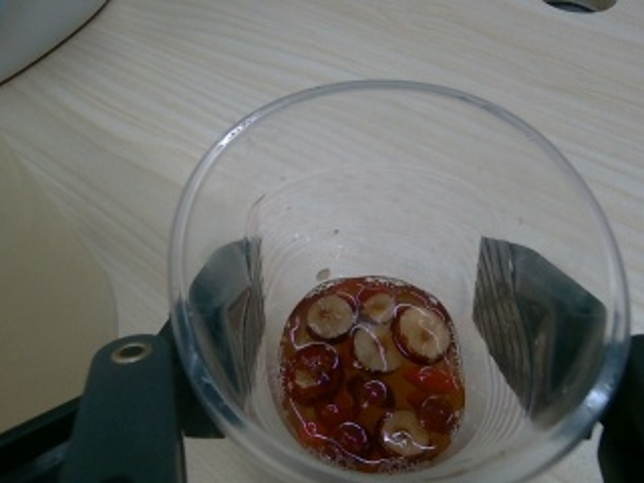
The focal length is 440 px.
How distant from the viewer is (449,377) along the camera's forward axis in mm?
111

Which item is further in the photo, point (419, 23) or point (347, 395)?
point (419, 23)

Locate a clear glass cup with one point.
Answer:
[387, 182]

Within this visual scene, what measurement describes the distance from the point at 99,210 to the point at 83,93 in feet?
0.29

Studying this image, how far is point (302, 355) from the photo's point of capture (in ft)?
0.39

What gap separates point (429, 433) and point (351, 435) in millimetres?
20

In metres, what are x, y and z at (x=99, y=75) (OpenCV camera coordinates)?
(-0.127, -0.095, 0.251)

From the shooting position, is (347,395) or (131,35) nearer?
(347,395)

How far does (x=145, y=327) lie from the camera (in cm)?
16.2

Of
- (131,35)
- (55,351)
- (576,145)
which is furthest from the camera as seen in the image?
(131,35)

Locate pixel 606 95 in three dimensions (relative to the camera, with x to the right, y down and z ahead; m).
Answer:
(0.147, -0.076, 0.221)

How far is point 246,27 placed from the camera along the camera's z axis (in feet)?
0.89

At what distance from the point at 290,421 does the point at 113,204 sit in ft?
0.44

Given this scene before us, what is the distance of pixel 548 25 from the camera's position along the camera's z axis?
0.851ft

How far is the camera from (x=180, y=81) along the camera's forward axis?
0.801 feet

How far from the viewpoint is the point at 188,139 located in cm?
21.8

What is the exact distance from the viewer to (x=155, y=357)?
66 mm

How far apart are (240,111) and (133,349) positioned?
7.10 inches
